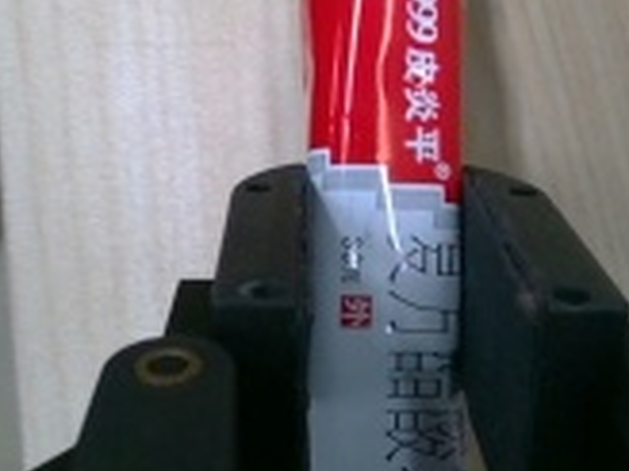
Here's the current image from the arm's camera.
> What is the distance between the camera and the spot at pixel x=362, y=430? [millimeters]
Approximately 83mm.
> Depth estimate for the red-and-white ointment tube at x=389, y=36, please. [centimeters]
I'd estimate 8.5cm.
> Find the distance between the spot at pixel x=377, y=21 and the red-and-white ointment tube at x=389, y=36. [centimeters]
About 0.2cm apart.
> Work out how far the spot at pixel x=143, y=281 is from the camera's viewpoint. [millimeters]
129mm, roughly.
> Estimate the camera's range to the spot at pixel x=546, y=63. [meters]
About 0.125m from the camera.
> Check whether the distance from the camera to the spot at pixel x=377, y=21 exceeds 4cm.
yep
